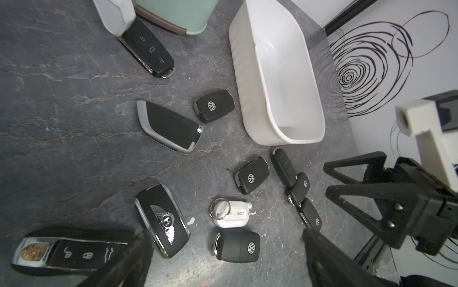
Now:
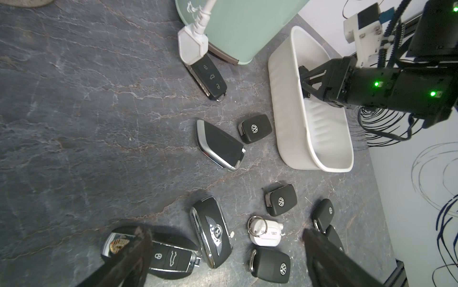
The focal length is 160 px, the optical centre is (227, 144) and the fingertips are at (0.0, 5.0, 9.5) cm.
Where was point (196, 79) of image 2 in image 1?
[134, 54]
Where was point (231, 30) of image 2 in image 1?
out of view
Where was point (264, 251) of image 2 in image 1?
[228, 233]
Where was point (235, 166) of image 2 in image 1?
[189, 148]
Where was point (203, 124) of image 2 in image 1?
[144, 104]
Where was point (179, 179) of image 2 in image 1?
[119, 168]
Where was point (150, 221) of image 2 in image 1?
[84, 218]
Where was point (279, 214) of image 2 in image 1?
[248, 193]
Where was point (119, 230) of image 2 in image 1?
[37, 233]
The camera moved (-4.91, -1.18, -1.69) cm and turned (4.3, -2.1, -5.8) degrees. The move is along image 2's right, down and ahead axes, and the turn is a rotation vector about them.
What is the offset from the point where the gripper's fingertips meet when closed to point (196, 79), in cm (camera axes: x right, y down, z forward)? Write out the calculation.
Same point in image 1: (134, 54)
Lens distortion: small
Without the rotation = (134, 54) rotated by (-4.3, 2.1, 5.8) degrees = (153, 63)
Parallax in x = 153 - 196 = -43 px
Pixels from centre = 153 - 227 = -74 px
Depth = (focal length × move right - pixels from centre × move ahead) / parallax = (160 × (-4.91) - (-74) × (-1.69)) / (-43) = (-785.6 - 125.06) / (-43) = -910.66 / (-43) = 21.2 cm
Right of the camera ≈ -4.0 cm
Down from the camera ≈ -8.0 cm
Offset = (right, down, depth) - fingertips = (-4.0, -8.0, 21.2) - (0.0, 5.0, 9.5) = (-4.0, -13.0, 11.7) cm
Would closing now pinch that exact spot? no
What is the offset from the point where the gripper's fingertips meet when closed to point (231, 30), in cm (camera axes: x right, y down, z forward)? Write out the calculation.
Same point in image 1: out of view, so can't triangulate
Depth by eye ≈ 21.0 cm
Right of the camera ≈ 0.6 cm
Down from the camera ≈ -14.0 cm
Offset = (right, down, depth) - fingertips = (0.6, -14.0, 21.0) - (0.0, 5.0, 9.5) = (0.6, -19.0, 11.5) cm
Would closing now pinch that exact spot? no
